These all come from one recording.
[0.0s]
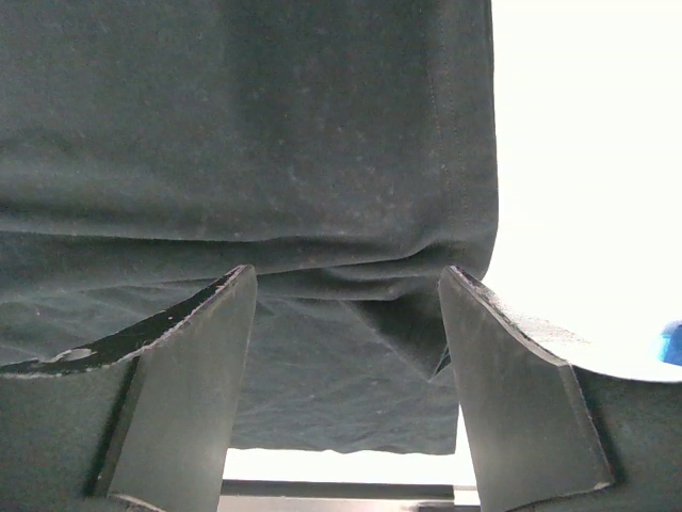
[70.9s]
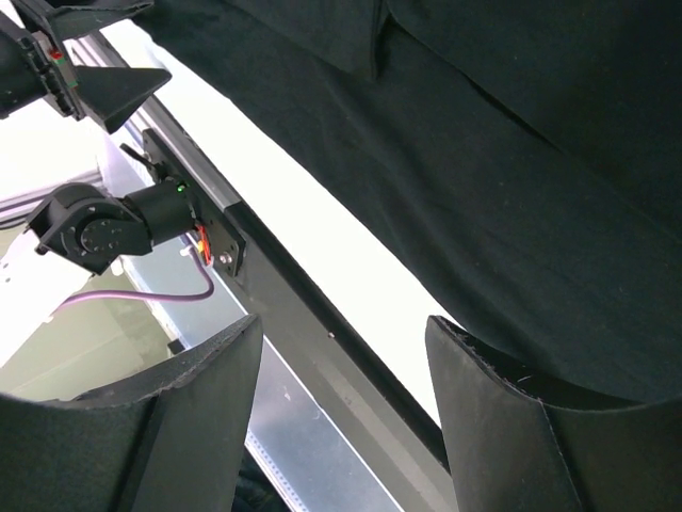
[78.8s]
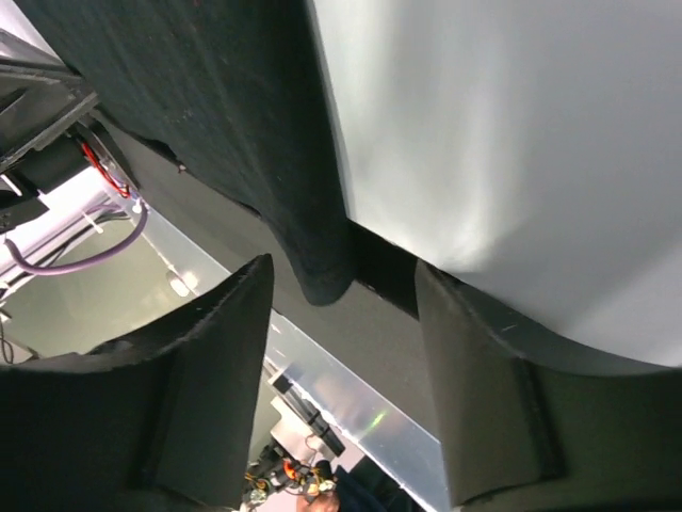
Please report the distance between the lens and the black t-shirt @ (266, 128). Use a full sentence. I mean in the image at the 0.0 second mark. The depth at the black t-shirt @ (266, 128) is 16.6 centimetres.
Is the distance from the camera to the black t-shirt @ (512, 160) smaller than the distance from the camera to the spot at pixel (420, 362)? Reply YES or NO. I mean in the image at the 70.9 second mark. YES
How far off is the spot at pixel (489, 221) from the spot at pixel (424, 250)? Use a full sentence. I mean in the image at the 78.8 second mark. A string stretched from the spot at pixel (424, 250) to the spot at pixel (489, 221) would measure 2.6 centimetres.
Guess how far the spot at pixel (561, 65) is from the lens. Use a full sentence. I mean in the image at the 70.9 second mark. The picture puts the spot at pixel (561, 65) at a depth of 16.2 centimetres.
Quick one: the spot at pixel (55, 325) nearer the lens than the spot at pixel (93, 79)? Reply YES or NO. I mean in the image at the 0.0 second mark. NO
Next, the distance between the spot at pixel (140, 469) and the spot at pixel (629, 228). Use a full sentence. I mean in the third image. Measured in 3D, the distance from the spot at pixel (140, 469) to the spot at pixel (629, 228) is 8.5 centimetres.
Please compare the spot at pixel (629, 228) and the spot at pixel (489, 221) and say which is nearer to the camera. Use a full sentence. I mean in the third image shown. Looking at the spot at pixel (629, 228) and the spot at pixel (489, 221), the camera sits closer to the spot at pixel (629, 228).
